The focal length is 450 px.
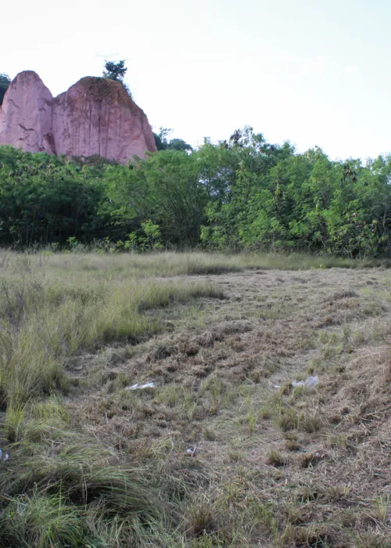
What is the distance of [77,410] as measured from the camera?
3.38 metres

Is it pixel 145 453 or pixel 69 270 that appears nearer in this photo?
pixel 145 453

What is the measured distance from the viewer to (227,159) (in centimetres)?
1619

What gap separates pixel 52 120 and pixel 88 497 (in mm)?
29797

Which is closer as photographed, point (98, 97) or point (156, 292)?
point (156, 292)

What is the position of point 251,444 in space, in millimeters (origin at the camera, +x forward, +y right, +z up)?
(2977, 370, -1127)

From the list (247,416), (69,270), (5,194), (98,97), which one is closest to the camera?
(247,416)

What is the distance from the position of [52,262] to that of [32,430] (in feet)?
24.4

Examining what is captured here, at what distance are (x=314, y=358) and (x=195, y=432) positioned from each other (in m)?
1.74

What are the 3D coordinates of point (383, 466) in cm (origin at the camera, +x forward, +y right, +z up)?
(253, 106, -109)

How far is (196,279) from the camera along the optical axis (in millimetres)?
8805

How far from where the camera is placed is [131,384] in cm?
403

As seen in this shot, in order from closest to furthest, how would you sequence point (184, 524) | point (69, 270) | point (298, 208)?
1. point (184, 524)
2. point (69, 270)
3. point (298, 208)

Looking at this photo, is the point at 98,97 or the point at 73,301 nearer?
the point at 73,301

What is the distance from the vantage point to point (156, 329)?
548cm

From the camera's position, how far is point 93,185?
19.4 meters

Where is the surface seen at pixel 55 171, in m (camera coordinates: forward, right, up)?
(19.30, -6.03, 4.38)

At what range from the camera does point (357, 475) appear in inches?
98.4

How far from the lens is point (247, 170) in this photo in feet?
52.9

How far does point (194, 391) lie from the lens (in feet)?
12.9

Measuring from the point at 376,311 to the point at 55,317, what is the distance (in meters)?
4.06

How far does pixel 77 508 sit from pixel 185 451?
2.68 ft

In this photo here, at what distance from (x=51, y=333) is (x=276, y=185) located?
1167 centimetres
